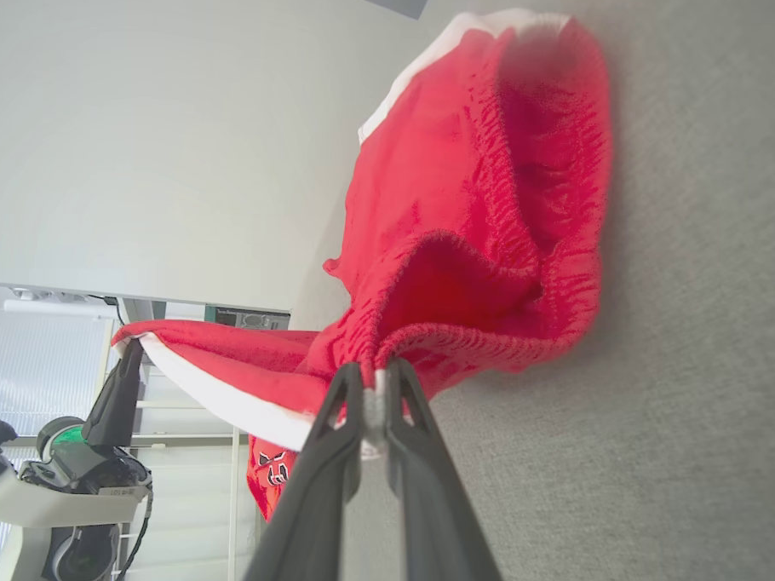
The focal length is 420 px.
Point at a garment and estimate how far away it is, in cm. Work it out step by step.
Location: (466, 267)
Edges: (246, 431), (606, 96)
Size in pixels = sqrt((606 - 246)^2 + (431 - 96)^2) = 492 px
True size ≈ 16.7 cm
Depth = focal length * true size / size in pixels = 420 * 16.7 / 492 = 14.3 cm
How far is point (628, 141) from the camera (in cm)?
13.1
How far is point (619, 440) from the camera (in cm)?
12.6
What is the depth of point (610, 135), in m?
0.136
